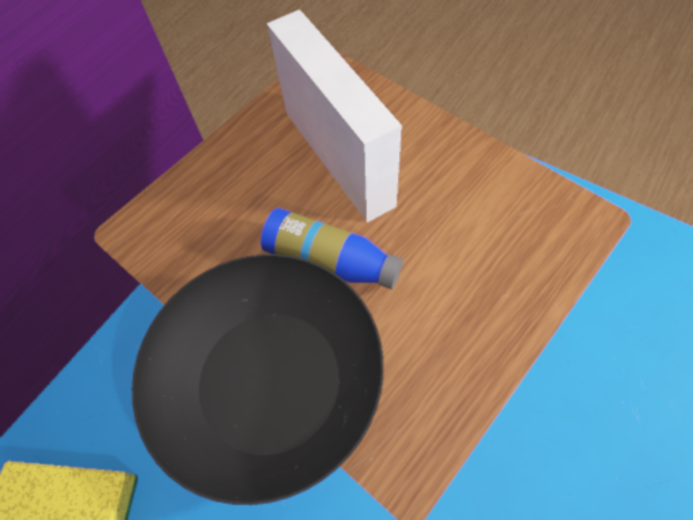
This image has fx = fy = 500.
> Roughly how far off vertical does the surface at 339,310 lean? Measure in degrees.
43
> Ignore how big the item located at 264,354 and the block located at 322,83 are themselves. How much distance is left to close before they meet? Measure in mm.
86
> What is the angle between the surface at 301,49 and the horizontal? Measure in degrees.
1
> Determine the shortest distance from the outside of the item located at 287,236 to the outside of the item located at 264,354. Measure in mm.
16
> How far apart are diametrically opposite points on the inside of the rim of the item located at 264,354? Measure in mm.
193
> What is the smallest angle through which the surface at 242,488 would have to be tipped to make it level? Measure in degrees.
52
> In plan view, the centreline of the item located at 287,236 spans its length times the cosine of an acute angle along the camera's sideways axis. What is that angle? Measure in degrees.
23
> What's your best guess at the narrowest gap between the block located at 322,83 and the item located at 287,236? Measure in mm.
32
